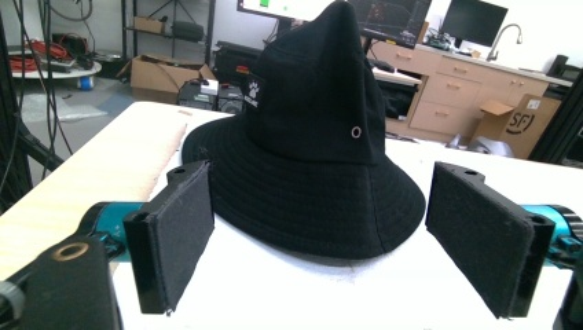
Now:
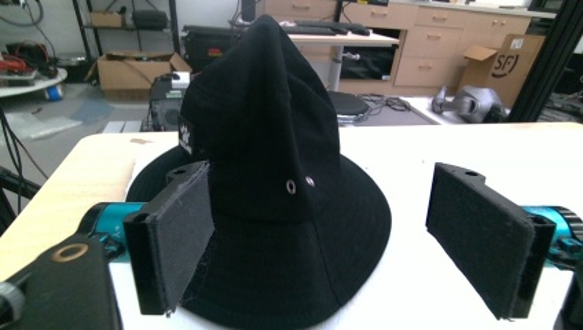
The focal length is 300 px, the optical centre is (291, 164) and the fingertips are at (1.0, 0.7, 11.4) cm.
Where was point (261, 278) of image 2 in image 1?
[319, 208]
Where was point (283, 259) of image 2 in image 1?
[341, 195]
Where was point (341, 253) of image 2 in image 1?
[386, 209]
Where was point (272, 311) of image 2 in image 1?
[327, 237]
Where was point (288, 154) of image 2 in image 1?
[356, 105]
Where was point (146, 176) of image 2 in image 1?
[193, 140]
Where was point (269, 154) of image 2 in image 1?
[338, 105]
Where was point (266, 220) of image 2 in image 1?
[327, 161]
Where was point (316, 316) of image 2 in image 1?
[366, 250]
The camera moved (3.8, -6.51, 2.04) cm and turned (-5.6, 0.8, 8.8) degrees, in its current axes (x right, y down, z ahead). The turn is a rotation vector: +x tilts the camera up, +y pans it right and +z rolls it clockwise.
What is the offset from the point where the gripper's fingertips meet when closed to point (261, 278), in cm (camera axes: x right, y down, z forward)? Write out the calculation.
Match in image 1: (319, 208)
Lens distortion: small
Without the rotation = (319, 208) rotated by (5.6, -0.8, -8.8) degrees = (319, 174)
Disparity in y = 174 - 278 = -104 px
Pixels from centre = 174 - 164 = 10 px
Depth = (focal length × move down - pixels from centre × move ahead) / disparity = (300 × (-6.51) - 10 × 2.04) / (-104) = (-1953 - 20.4) / (-104) = -1973.4 / (-104) = 19.0 cm
Right of the camera = (x - centre x) × depth / focal length = (261 - 291) × 19.0 / 300 = -1.9 cm
Down from the camera = (y - centre y) × depth / focal length = (278 - 164) × 19.0 / 300 = 7.2 cm
From the fingertips = (right, down, depth) - fingertips = (-1.9, 7.2, 19.0) - (1.0, 0.7, 11.4) = (-2.9, 6.5, 7.6) cm
If I closed now, would that point be between the fingertips? no
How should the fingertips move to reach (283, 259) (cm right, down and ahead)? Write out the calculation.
Match in image 1: (341, 195)
Lens distortion: small
Without the rotation = (341, 195) rotated by (5.6, -0.8, -8.8) degrees = (338, 158)
Disparity in y = 158 - 259 = -101 px
Pixels from centre = 158 - 164 = -6 px
Depth = (focal length × move down - pixels from centre × move ahead) / disparity = (300 × (-6.51) - (-6) × 2.04) / (-101) = (-1953 - (-12.24)) / (-101) = -1940.76 / (-101) = 19.2 cm
Right of the camera = (x - centre x) × depth / focal length = (283 - 291) × 19.2 / 300 = -0.5 cm
Down from the camera = (y - centre y) × depth / focal length = (259 - 164) × 19.2 / 300 = 6.1 cm
From the fingertips = (right, down, depth) - fingertips = (-0.5, 6.1, 19.2) - (1.0, 0.7, 11.4) = (-1.5, 5.4, 7.8) cm
If I closed now, would that point be between the fingertips? no
